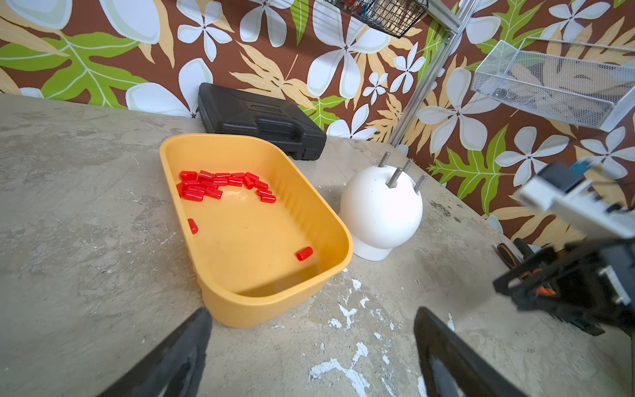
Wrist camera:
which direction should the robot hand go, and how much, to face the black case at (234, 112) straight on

14.5 centimetres to the left, 3.1 centimetres up.

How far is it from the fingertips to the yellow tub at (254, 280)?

16.6 centimetres.

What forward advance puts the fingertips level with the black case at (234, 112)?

36.1 centimetres.

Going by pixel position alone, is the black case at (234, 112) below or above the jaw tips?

Above.

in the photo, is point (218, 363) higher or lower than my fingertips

Lower.

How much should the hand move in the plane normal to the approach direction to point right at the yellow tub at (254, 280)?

6.6 centimetres to the left, 10.0 centimetres down.

